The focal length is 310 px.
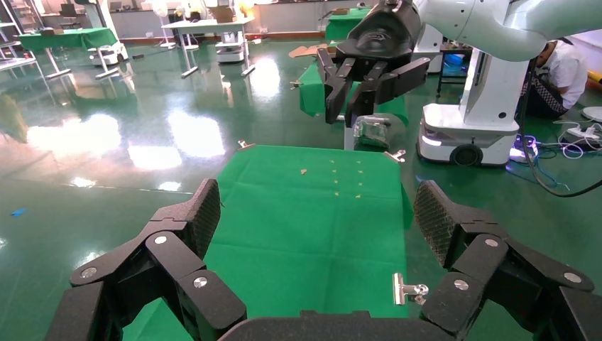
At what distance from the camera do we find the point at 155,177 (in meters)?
2.193

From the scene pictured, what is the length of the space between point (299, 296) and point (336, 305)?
2.96 inches

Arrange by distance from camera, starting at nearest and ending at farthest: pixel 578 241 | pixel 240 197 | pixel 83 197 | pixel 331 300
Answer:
pixel 331 300, pixel 240 197, pixel 578 241, pixel 83 197

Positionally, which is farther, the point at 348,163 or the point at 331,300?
the point at 348,163

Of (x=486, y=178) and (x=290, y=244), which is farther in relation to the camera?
(x=486, y=178)

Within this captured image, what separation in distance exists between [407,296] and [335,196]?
0.346 m

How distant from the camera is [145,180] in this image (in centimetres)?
216.1

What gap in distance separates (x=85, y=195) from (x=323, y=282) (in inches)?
79.91

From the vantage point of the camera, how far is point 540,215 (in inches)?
63.81

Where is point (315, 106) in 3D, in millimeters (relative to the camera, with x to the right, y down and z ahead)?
(72, -355, 1612)

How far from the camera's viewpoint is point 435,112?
2016 millimetres

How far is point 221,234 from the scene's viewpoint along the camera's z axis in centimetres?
76.4

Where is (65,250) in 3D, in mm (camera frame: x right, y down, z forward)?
(-1261, 407, 1634)

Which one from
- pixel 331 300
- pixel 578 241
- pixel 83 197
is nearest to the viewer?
pixel 331 300

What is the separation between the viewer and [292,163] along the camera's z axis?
1.031m

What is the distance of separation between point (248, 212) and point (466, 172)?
5.422ft

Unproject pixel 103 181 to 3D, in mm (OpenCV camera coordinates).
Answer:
(-1402, 51, 2166)

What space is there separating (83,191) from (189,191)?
0.726m

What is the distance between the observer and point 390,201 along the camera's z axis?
0.860 m

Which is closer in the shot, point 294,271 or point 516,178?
point 294,271

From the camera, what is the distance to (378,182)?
935 millimetres

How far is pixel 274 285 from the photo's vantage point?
641mm

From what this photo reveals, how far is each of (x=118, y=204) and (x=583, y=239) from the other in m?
2.573
